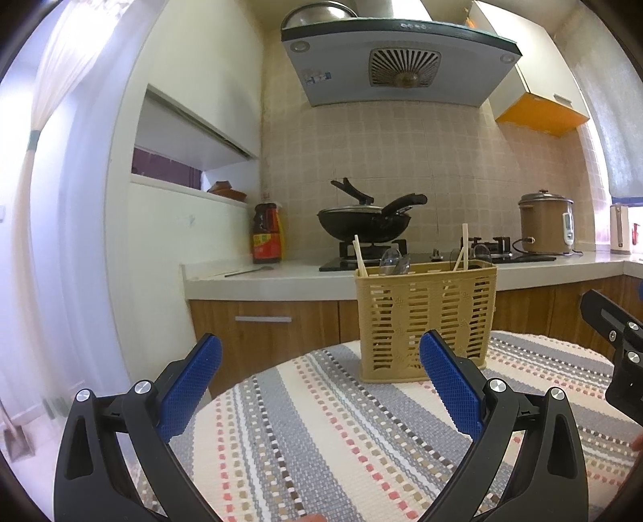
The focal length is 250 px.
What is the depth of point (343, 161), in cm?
105.3
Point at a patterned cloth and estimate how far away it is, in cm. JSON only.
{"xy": [300, 439], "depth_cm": 20.3}
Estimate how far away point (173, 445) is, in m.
0.17
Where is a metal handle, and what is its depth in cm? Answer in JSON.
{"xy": [237, 318], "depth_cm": 56.2}
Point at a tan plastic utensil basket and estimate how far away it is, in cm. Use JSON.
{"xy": [398, 307], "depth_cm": 27.3}
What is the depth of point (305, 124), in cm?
105.9
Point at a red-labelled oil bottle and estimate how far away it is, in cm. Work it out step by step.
Position in the image: (266, 227)
Edge pixels: (252, 233), (281, 232)
Size in pixels = √((281 − 252)² + (233 − 232)²) = 29 px
True size ≈ 11.4 cm
Distance from the camera = focal length × true size / size in pixels = 250 × 11.4 / 29 = 98.3 cm
